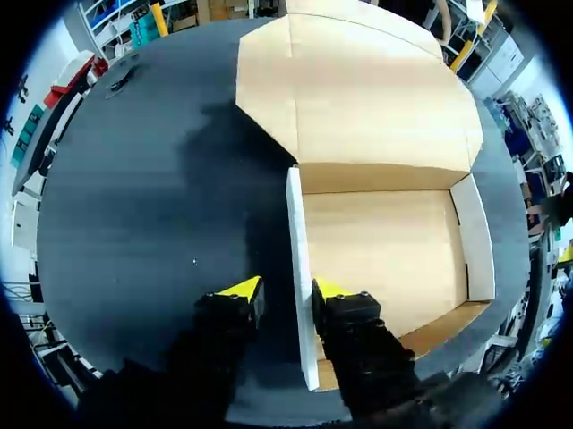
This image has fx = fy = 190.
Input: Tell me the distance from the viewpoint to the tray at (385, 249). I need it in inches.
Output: Roughly 5.2 in.
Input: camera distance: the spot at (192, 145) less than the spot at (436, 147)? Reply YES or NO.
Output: NO.
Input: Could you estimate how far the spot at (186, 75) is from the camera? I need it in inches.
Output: Roughly 7.3 in.
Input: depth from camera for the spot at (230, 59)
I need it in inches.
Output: Roughly 7.8 in.
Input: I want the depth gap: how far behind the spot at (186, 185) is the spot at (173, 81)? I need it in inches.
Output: Roughly 1.5 in.
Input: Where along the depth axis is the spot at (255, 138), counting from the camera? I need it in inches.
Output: Roughly 6.3 in.
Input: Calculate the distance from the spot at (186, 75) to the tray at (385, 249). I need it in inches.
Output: Roughly 12.4 in.
